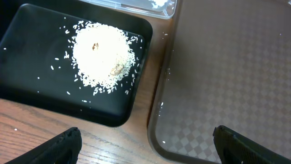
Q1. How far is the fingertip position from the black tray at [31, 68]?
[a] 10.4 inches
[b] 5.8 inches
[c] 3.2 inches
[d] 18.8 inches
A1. [a]

